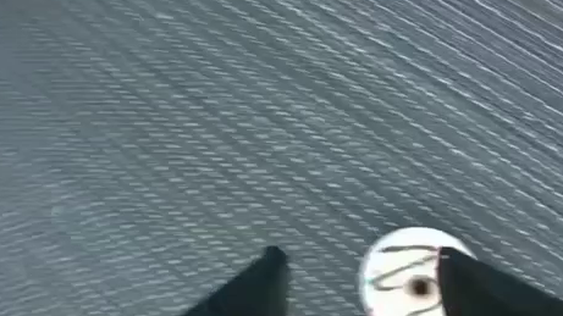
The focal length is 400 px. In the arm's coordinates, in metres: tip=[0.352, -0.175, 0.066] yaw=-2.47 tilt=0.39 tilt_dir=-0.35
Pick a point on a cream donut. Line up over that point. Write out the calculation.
Cream donut: pixel (409, 286)
Spot straight below the gripper: (382, 234)
Error right in the image ≈ 0.012 m
Error up in the image ≈ -0.021 m
Image right, in the arm's axes = (cos(yaw), sin(yaw)) = (cos(-2.47), sin(-2.47)) = (-0.783, -0.622)
Image up, in the arm's axes = (-sin(yaw), cos(yaw)) = (0.622, -0.783)
Move = error right × image right + error up × image up = 0.012 × (-0.783, -0.622) + (-0.021) × (0.622, -0.783) = (-0.022, 0.009) m
New position = tip + move = (0.352, -0.175) + (-0.022, 0.009) = (0.330, -0.166) m
Length of the move = √((-0.022)² + 0.009²) = 0.024 m
Lined up already (within 0.02 m)? 0.024 ≥ 0.02, so no
